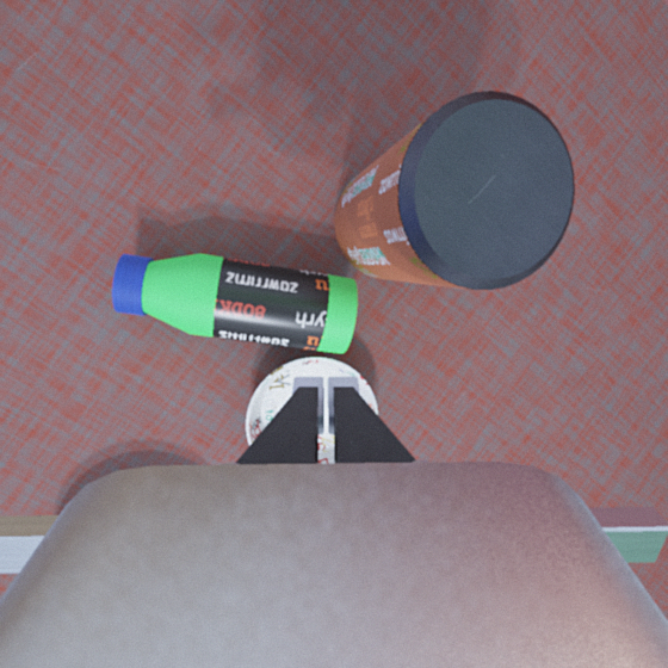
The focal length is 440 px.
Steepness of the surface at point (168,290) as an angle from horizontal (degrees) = 20
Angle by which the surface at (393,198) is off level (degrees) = 89
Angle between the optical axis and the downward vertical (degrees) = 14
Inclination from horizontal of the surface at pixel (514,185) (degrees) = 0
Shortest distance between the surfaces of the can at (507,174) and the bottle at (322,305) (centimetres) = 0.8
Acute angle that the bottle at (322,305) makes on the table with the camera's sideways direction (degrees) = 9
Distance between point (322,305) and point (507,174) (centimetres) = 10.7
